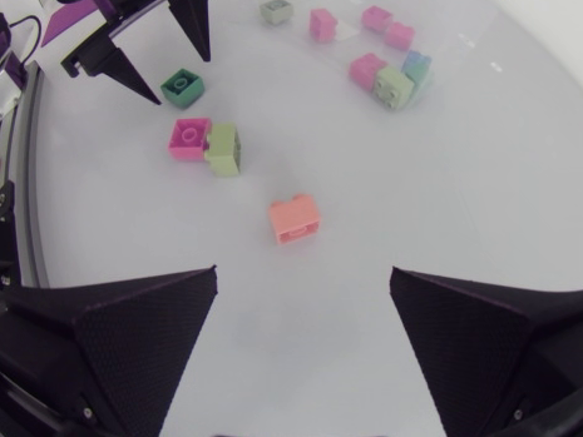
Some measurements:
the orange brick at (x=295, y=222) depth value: 19.3cm
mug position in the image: no mug in view
